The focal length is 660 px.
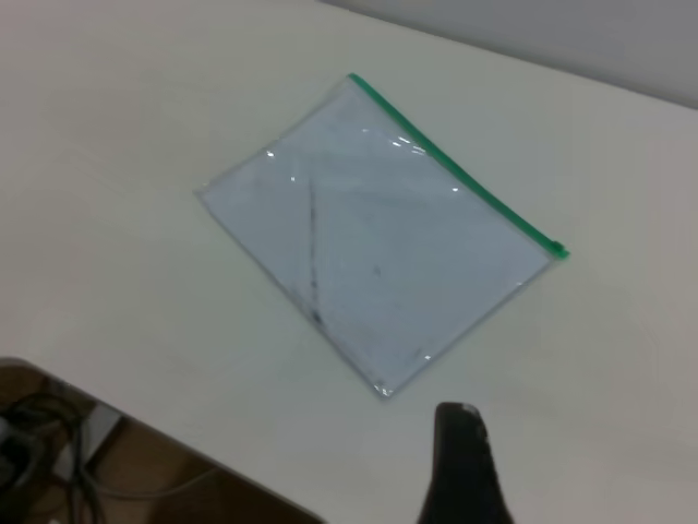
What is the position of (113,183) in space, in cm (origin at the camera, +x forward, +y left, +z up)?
(71.0, 24.4, 8.9)

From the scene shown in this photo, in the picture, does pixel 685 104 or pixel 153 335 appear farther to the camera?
pixel 685 104

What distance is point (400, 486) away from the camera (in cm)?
52.7

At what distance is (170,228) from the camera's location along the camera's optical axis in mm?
674

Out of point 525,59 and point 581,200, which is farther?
point 525,59

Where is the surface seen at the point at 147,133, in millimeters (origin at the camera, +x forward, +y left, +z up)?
(745, 218, 149)

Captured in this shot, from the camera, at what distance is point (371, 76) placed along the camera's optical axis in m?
0.773

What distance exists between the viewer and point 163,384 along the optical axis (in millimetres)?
584

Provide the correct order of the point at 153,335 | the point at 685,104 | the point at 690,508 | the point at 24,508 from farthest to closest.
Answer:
the point at 24,508 > the point at 685,104 > the point at 153,335 > the point at 690,508

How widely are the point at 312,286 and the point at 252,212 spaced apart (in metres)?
0.111

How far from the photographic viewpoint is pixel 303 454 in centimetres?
54.4

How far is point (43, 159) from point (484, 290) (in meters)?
0.496

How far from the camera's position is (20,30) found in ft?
2.797

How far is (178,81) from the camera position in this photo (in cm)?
78.5

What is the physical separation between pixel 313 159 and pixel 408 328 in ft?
0.731

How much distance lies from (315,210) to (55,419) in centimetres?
94.6

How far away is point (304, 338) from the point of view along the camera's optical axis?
0.599 m

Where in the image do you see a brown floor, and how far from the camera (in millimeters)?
(44,460), 1312 millimeters
